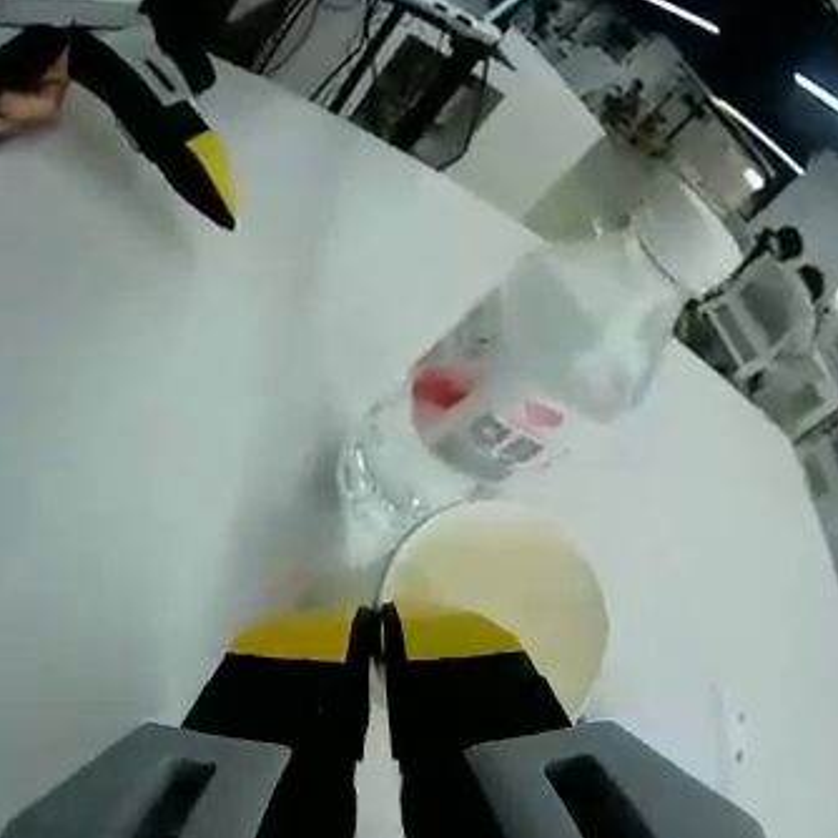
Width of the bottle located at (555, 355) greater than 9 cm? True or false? False.
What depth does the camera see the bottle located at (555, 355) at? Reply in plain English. The distance from the camera to the bottle located at (555, 355) is 14.4 cm.
